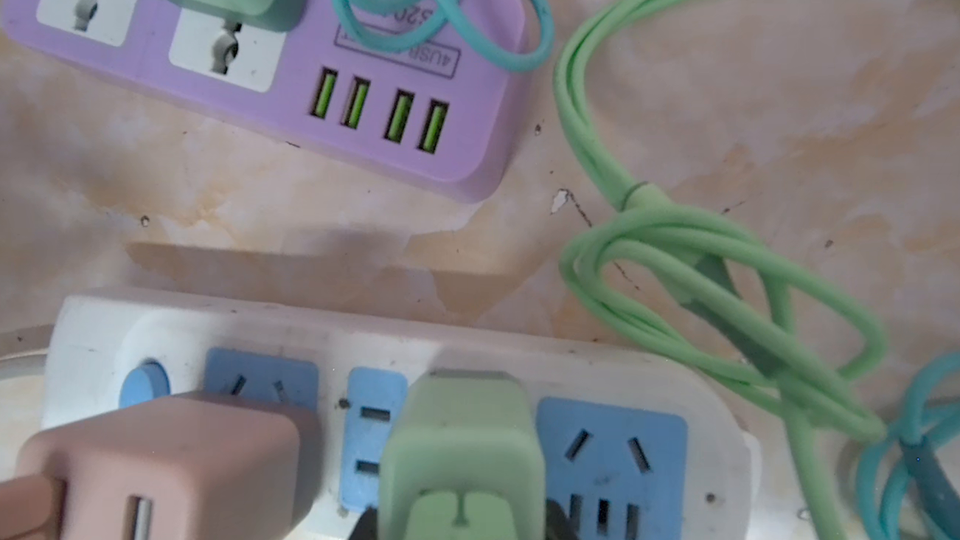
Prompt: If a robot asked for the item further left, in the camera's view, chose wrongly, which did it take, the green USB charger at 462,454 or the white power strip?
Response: the white power strip

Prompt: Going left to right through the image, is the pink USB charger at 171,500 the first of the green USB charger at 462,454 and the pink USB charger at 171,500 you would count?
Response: yes

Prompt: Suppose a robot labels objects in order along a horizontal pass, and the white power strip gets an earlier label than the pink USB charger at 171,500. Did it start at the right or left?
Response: right

